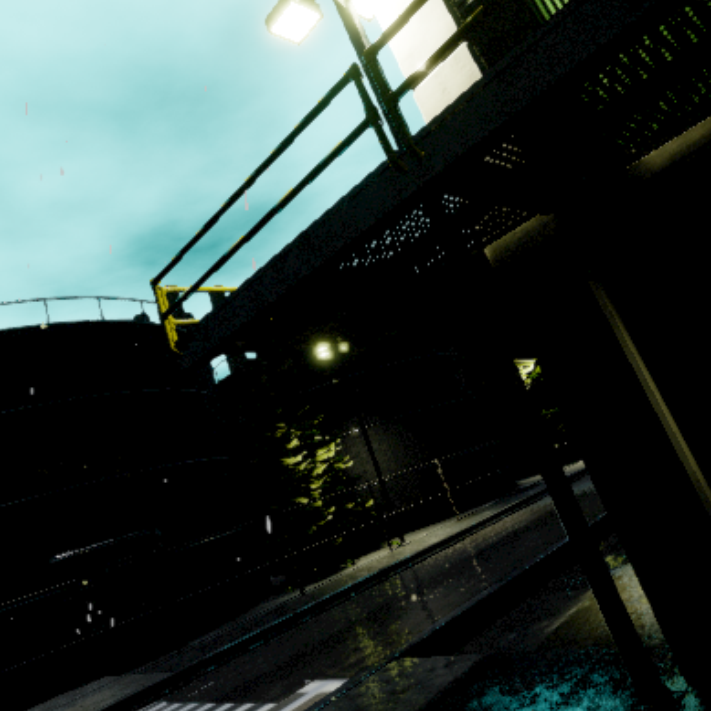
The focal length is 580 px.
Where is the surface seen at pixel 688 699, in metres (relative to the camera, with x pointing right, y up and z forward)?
(3.07, -3.16, 6.05)

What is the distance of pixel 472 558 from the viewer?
63.1ft

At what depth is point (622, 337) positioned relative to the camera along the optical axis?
252 inches

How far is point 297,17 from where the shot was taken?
28.4 feet

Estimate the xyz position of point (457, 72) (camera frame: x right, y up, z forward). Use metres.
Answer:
(1.29, 3.64, 7.32)

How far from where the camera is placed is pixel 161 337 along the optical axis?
986 inches

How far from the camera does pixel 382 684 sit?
9.24 m

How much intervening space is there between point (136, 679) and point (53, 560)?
494 centimetres

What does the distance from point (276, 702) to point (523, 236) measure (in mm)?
9292

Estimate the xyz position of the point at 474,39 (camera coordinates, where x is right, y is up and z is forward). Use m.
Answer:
(1.51, 4.09, 7.36)

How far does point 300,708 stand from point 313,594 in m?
12.3

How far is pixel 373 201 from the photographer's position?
191 inches

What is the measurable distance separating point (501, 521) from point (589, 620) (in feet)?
52.9

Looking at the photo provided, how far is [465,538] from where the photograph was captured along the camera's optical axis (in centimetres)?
2416

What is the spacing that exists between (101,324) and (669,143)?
21.4m

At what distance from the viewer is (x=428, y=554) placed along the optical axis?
22690 mm

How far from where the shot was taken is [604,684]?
690 cm

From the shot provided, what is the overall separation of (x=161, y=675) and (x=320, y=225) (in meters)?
14.7
